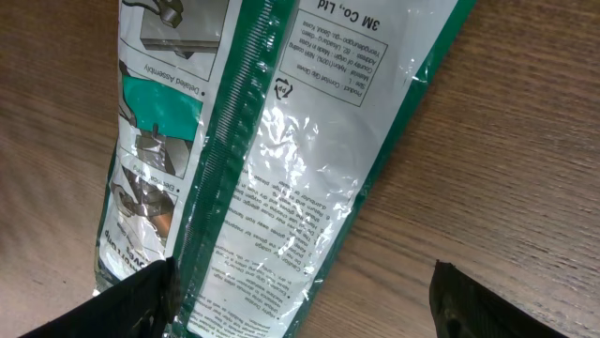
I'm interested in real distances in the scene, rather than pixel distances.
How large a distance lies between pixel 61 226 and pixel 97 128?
91mm

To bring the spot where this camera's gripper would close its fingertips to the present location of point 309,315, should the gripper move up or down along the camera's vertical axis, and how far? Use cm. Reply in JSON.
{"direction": "down", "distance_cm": 4.2}

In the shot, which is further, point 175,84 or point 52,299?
point 52,299

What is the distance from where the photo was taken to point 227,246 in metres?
0.149

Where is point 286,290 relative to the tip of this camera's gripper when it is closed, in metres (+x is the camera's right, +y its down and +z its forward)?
(-0.005, 0.025, 0.053)

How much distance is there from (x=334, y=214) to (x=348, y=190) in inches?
0.49

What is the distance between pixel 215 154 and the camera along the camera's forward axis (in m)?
0.134

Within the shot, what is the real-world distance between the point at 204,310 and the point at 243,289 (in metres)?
0.031

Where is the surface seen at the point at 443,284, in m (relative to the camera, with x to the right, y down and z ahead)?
(0.042, 0.034, 0.087)

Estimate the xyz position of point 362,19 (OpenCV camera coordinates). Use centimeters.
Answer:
(2.1, -4.8, 9.8)

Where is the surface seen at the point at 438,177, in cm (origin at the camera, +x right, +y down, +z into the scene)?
(5.5, 0.4, 11.8)

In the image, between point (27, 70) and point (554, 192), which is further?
point (27, 70)

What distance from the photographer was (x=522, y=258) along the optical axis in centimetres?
11.5

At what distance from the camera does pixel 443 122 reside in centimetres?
11.2

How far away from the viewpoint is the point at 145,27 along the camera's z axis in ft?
0.403

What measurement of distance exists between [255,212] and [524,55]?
0.117m

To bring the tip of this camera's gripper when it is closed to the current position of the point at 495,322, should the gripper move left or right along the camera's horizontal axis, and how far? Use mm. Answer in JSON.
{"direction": "right", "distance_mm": 43}

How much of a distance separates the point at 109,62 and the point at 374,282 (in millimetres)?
175

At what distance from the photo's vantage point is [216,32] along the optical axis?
0.116 m

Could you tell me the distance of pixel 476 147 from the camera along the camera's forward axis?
0.364 feet

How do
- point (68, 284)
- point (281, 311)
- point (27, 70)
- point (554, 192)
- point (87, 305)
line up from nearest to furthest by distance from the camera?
1. point (87, 305)
2. point (554, 192)
3. point (281, 311)
4. point (27, 70)
5. point (68, 284)

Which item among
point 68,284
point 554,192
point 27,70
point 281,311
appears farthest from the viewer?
point 68,284

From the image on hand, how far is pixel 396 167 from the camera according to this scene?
0.402 feet

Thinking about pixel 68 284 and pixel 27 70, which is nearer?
pixel 27 70

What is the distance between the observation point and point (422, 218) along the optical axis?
12.5 centimetres

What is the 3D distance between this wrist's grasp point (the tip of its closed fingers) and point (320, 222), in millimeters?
37
